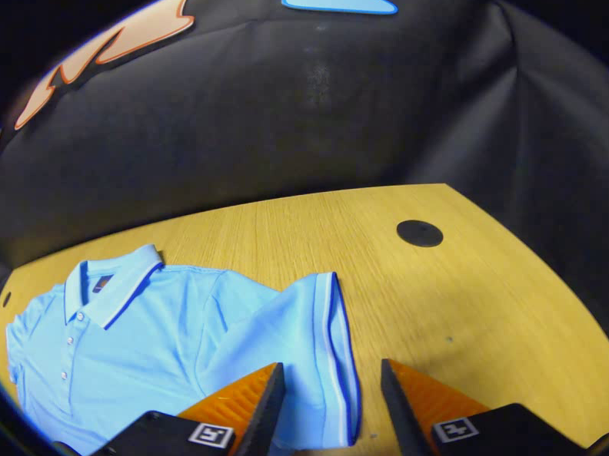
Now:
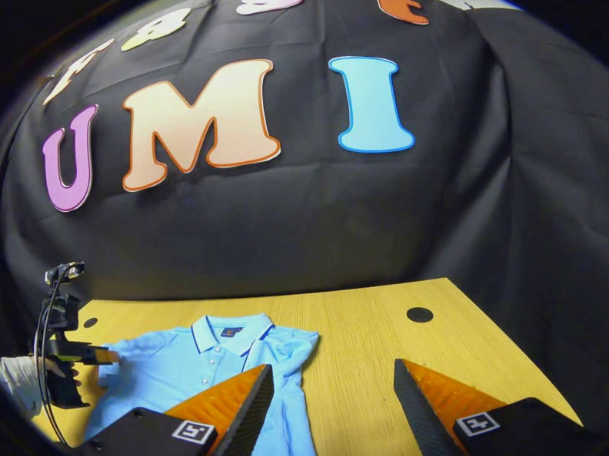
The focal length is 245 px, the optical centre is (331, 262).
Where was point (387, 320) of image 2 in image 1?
[361, 238]
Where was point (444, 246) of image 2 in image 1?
[438, 144]
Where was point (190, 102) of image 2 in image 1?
out of view
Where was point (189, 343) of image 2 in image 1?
[60, 310]
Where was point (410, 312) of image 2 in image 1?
[401, 227]
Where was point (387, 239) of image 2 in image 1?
[354, 120]
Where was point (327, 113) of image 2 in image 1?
out of view
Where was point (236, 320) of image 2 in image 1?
[113, 263]
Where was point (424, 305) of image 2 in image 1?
[422, 218]
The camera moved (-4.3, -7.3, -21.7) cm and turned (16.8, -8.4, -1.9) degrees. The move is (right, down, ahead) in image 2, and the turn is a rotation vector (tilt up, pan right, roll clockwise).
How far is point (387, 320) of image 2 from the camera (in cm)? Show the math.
Match in image 1: (361, 238)
Lens distortion: too large to triangulate
Depth ≈ 45.6 cm
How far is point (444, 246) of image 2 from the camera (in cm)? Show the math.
Match in image 1: (438, 144)
Lens distortion: too large to triangulate
Depth ≈ 60.6 cm
